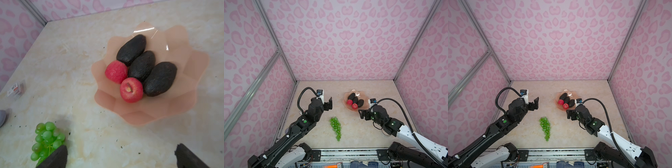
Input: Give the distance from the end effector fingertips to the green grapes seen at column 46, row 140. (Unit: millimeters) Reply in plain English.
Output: The gap between the jaw tips and the green grapes seen at column 46, row 140 is about 249 mm.
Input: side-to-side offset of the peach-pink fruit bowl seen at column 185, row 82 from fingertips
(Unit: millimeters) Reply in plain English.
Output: The left/right gap between the gripper fingers and the peach-pink fruit bowl seen at column 185, row 82 measures 141 mm to the right.
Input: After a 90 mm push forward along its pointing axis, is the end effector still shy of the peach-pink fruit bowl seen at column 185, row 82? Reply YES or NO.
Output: YES
